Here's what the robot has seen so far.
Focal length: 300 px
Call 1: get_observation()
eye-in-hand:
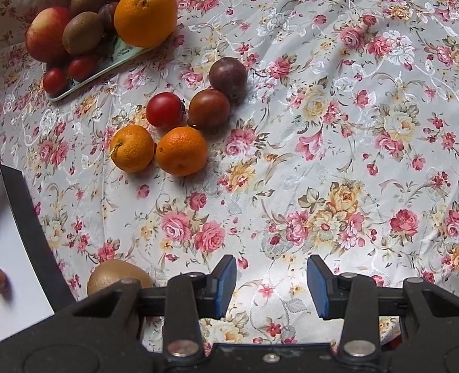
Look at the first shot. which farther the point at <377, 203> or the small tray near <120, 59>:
the small tray near <120, 59>
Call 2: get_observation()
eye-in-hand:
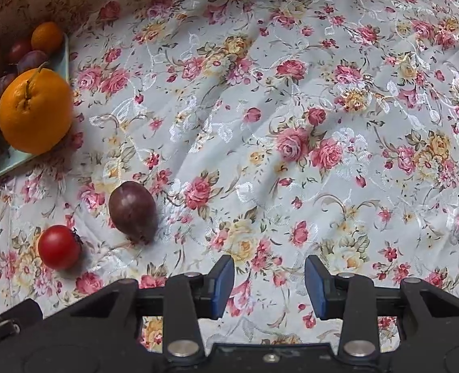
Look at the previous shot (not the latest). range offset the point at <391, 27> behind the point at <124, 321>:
7.0 inches
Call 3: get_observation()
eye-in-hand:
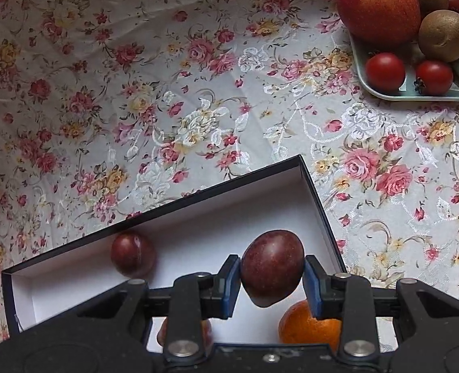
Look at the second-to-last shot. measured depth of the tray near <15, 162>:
8.9 inches
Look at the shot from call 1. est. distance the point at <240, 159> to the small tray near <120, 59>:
7.6 inches
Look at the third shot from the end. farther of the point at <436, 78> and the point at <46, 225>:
the point at <46, 225>
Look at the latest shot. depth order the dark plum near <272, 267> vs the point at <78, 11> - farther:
the point at <78, 11>
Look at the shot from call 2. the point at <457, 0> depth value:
11.1 inches
